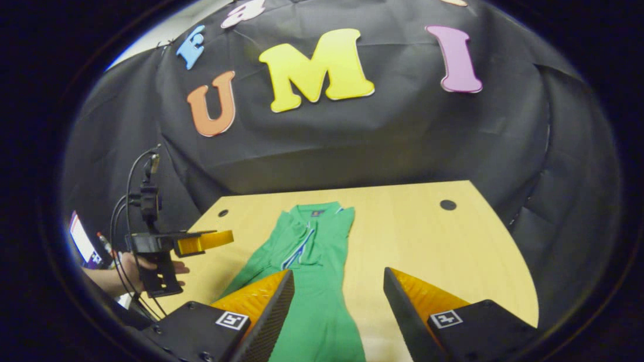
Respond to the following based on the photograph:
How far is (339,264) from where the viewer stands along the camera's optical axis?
1.197 ft

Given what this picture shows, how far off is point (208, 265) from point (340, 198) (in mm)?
495

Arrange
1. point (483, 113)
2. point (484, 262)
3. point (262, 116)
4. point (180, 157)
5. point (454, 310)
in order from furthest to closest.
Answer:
point (180, 157), point (262, 116), point (483, 113), point (484, 262), point (454, 310)

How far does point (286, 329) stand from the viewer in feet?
0.77

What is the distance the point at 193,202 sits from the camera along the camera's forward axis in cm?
85.3

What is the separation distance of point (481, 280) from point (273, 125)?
2.540 ft

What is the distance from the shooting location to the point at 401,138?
544mm

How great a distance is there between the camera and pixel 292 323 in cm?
24.8

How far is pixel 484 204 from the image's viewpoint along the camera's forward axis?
404mm

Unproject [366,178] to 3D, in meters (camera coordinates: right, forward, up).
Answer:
(0.158, 0.655, 0.009)

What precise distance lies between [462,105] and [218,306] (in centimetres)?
69.2

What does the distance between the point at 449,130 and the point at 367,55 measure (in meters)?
0.37

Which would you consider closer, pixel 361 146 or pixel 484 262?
pixel 484 262

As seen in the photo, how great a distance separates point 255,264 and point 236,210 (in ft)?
1.23

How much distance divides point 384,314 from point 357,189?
1.581 feet

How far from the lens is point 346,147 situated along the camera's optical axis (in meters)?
0.61

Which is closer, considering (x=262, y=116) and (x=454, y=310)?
(x=454, y=310)

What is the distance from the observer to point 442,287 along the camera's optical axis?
0.24 metres

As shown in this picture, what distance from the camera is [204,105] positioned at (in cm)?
64.2

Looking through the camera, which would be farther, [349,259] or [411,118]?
[411,118]

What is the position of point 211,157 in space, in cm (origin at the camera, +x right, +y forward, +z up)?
(-51.5, 76.0, 13.1)

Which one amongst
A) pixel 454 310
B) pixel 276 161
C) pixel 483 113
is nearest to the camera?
pixel 454 310

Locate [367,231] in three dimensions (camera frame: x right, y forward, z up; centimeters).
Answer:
(11.5, 45.0, -14.5)
